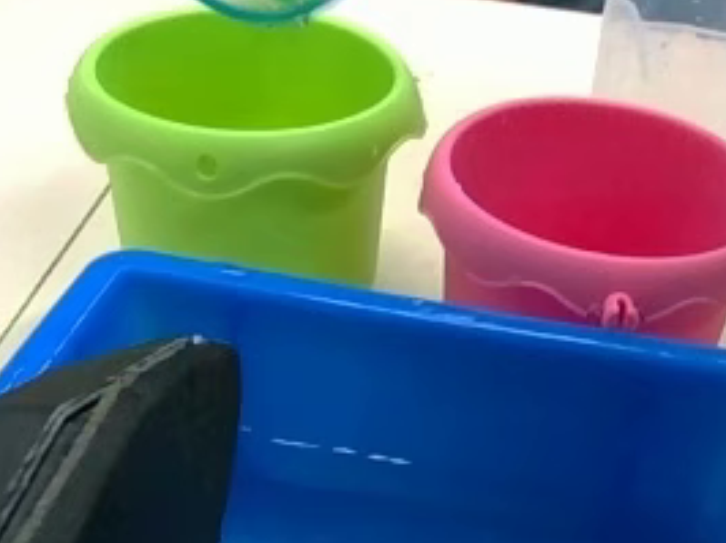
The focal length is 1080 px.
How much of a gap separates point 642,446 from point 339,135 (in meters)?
0.129

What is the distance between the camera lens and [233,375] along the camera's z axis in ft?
0.339

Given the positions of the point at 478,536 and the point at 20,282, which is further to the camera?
the point at 20,282

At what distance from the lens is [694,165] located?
349 mm

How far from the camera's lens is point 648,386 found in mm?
261

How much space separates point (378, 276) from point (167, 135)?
0.116 m

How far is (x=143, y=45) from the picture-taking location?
380 millimetres

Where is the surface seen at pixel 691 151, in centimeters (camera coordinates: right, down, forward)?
(11.0, -4.0, 34.9)

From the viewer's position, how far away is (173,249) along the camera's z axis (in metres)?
0.348

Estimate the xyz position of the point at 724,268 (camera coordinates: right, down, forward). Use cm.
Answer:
(9.7, -0.1, 27.9)

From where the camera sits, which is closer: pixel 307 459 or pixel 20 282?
pixel 307 459

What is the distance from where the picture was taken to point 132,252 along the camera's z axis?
0.292 metres

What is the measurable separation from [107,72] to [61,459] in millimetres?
306

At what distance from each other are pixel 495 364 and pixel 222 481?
17.5 cm

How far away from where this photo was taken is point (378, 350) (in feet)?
0.912

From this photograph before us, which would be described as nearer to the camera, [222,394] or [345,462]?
[222,394]

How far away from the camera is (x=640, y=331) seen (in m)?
0.275
